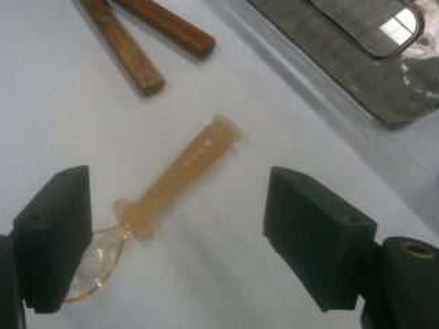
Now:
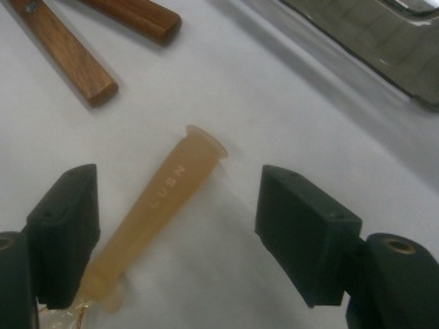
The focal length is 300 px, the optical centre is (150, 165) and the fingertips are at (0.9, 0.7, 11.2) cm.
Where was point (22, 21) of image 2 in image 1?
[96, 27]
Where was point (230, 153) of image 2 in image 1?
[242, 139]
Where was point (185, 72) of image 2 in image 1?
[214, 80]
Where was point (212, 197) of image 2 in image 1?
[225, 170]
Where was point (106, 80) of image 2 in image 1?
[157, 78]
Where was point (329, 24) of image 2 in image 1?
[322, 59]
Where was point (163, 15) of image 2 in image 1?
[203, 37]
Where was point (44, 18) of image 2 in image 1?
[115, 28]
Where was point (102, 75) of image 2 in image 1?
[154, 73]
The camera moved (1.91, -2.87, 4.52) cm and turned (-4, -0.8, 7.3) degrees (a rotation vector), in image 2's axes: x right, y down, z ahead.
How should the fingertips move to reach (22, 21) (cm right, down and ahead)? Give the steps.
In image 1: (96, 27)
Lens distortion: small
Without the rotation = (96, 27) rotated by (4, 0.8, -7.3) degrees = (80, 9)
Disparity in x = 80 - 22 = 58 px
Pixels from centre = 80 - 150 = -70 px
Depth = (focal length · move right - pixels from centre · move ahead) / disparity = (300 · 1.91 - (-70) · 4.52) / 58 = (573 - (-316.4)) / 58 = 889.4 / 58 = 15.3 cm
Right of the camera = (x - centre x) · depth / focal length = (22 - 150) · 15.3 / 300 = -6.5 cm
Down from the camera = (y - centre y) · depth / focal length = (21 - 165) · 15.3 / 300 = -7.3 cm
Offset = (right, down, depth) - fingertips = (-6.5, -7.3, 15.3) - (0.9, 0.7, 11.2) = (-7.4, -8.0, 4.1) cm
Between the fingers? no
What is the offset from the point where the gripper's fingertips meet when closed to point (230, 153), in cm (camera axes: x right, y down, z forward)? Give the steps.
In image 1: (242, 139)
Lens distortion: small
Without the rotation = (242, 139) rotated by (4, 0.8, -7.3) degrees = (242, 106)
Disparity in y = 106 - 153 = -47 px
Pixels from centre = 106 - 165 = -59 px
Depth = (focal length · move down - pixels from centre · move ahead) / disparity = (300 · (-2.87) - (-59) · 4.52) / (-47) = (-861 - (-266.68)) / (-47) = -594.32 / (-47) = 12.6 cm
Right of the camera = (x - centre x) · depth / focal length = (230 - 150) · 12.6 / 300 = 3.4 cm
Down from the camera = (y - centre y) · depth / focal length = (153 - 165) · 12.6 / 300 = -0.5 cm
Offset = (right, down, depth) - fingertips = (3.4, -0.5, 12.6) - (0.9, 0.7, 11.2) = (2.5, -1.2, 1.4) cm
Between the fingers? no
